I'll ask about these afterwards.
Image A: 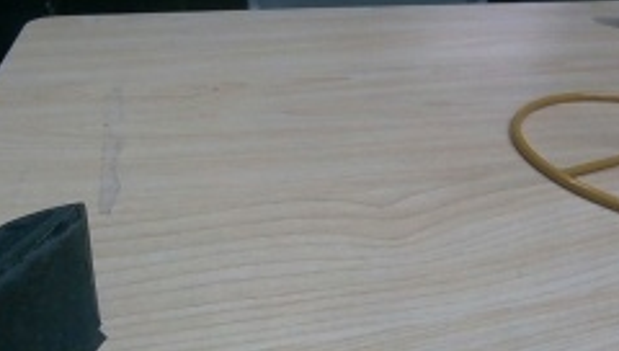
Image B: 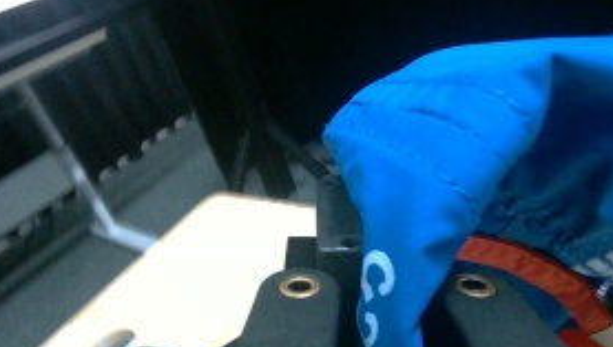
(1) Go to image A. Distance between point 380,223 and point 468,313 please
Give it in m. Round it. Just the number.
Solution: 0.06
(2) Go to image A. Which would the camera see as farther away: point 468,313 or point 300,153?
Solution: point 300,153
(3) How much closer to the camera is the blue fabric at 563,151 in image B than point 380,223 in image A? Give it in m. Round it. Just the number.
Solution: 0.15
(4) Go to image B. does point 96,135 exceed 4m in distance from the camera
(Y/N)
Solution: N
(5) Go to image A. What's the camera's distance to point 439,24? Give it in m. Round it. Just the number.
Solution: 0.53
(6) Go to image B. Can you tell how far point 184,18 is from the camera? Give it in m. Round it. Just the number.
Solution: 1.41
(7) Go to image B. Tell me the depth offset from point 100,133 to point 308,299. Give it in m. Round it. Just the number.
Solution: -2.21
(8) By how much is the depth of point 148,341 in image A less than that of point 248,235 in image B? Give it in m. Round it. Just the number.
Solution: 0.39
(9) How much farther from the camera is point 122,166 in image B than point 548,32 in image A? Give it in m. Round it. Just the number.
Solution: 1.91
